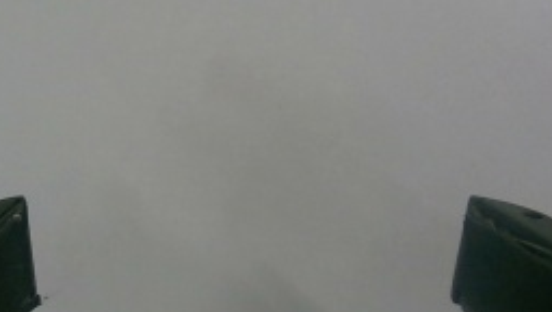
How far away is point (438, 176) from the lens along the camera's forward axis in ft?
0.57

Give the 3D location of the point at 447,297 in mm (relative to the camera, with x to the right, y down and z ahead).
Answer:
(51, 43, 149)

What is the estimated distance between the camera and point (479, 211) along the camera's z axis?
9.2cm

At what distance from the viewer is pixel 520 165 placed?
0.18 metres

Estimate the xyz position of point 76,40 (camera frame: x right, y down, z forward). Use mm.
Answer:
(-86, -50, 196)

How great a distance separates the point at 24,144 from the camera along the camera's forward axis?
0.535ft

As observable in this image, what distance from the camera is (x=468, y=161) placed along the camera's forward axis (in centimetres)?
18.1

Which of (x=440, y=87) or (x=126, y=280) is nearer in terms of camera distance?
(x=126, y=280)

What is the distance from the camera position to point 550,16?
233 mm

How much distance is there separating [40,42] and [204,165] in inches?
3.79

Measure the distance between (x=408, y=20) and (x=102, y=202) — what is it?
0.15m

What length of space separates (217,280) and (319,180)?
0.167 feet

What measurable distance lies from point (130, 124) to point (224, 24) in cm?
6.6

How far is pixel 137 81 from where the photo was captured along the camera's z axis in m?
0.19

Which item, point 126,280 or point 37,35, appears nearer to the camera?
point 126,280

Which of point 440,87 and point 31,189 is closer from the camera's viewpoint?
point 31,189

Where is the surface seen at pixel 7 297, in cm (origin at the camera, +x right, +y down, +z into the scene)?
(-4.6, 2.4, 7.4)

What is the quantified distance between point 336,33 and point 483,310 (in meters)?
0.15

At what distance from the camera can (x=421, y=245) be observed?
15.8 cm

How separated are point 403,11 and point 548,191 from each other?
0.322 feet

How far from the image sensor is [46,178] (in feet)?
0.51
